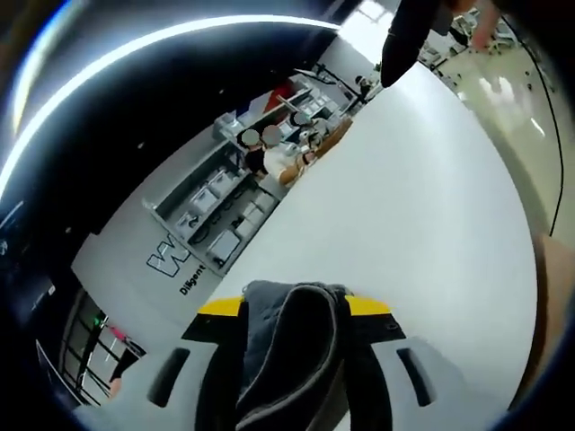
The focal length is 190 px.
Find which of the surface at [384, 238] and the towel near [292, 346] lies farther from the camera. the surface at [384, 238]
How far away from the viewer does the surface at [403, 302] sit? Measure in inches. 4.4 in
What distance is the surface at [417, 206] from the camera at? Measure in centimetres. 16.8 cm
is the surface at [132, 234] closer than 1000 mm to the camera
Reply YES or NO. NO
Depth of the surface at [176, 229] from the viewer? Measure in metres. 2.022 m
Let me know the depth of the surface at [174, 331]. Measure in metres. 1.888 m
